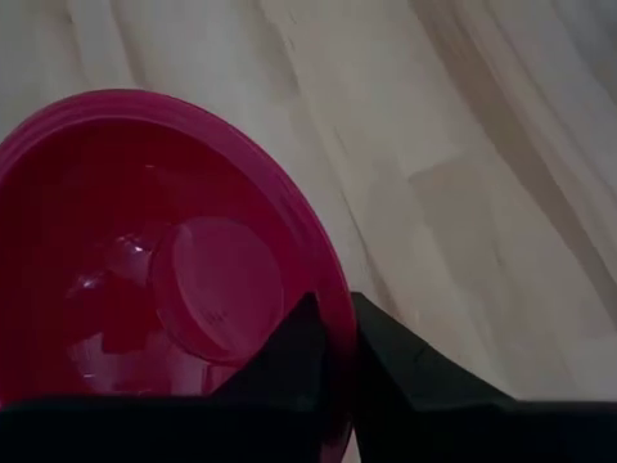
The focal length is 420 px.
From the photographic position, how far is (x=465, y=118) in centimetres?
32.4

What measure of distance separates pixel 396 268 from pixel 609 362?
0.15 metres

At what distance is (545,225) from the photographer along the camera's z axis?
300mm

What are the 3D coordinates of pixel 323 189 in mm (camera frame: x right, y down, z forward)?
(11, -34, 337)

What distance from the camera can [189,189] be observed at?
12.7 cm

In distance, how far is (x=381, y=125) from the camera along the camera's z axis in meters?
0.34

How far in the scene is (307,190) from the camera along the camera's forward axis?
33.9 cm

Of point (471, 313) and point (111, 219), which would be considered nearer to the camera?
point (111, 219)

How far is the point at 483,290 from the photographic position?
300mm

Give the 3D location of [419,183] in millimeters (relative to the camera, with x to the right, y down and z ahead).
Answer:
(85, -37, 322)

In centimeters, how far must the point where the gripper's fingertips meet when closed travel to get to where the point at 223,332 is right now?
4.3

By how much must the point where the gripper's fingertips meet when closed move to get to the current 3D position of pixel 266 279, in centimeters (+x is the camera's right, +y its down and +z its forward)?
(-1.9, -0.4, 1.9)

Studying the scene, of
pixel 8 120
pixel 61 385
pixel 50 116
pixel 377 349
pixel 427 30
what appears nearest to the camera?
pixel 377 349

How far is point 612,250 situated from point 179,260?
0.29m

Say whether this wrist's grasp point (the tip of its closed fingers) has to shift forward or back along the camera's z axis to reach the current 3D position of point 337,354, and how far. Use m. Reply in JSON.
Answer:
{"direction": "back", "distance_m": 0.022}

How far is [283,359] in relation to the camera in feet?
0.22

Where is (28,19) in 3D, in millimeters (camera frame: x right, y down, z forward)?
(-308, -232, 440)

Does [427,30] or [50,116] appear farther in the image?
[427,30]

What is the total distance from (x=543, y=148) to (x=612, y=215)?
0.07 meters

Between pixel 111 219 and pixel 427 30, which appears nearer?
pixel 111 219

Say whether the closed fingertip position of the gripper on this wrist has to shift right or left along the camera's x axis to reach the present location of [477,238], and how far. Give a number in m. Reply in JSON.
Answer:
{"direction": "right", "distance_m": 0.117}

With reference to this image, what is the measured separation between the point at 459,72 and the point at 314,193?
0.15 meters

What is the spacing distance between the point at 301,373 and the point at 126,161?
91 millimetres

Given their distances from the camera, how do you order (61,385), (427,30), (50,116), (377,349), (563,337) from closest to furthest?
1. (377,349)
2. (50,116)
3. (61,385)
4. (563,337)
5. (427,30)

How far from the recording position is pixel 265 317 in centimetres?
12.9

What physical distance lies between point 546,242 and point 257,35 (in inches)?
11.57

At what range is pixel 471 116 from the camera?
32.4 centimetres
